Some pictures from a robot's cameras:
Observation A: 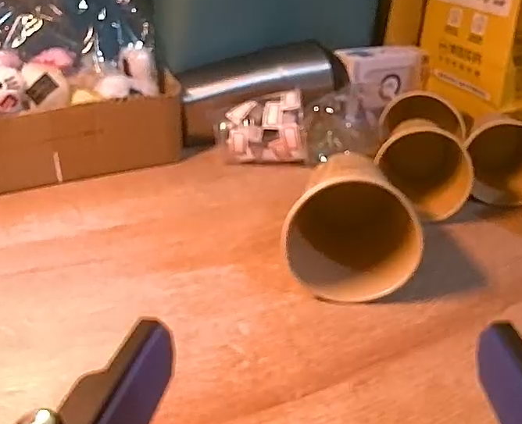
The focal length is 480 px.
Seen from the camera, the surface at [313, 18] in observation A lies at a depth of 48.1 cm.
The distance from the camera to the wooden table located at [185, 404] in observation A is 19.7 cm.
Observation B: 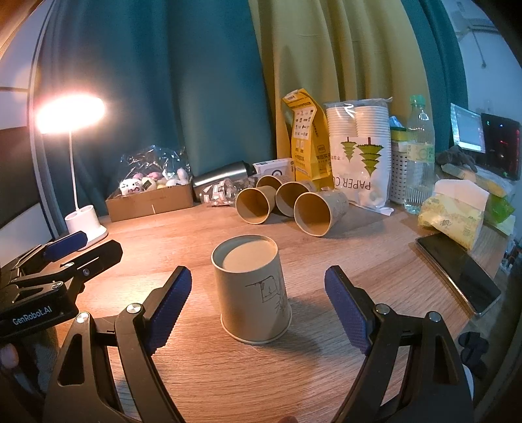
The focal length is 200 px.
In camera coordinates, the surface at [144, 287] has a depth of 23.3 cm.
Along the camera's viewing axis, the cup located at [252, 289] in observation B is 13.7 cm out.
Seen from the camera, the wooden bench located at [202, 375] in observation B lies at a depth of 12.6 cm.
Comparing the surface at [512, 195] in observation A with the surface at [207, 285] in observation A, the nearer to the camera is the surface at [207, 285] in observation A.
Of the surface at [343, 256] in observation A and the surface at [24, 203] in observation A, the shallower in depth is the surface at [343, 256] in observation A.
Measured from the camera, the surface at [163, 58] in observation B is 41.9 cm away.
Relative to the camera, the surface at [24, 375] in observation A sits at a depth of 20.5 cm.
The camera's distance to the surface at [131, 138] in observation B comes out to 47.8 cm.
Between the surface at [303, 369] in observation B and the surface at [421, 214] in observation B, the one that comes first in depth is the surface at [303, 369] in observation B.
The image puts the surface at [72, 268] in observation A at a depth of 28.3 cm.
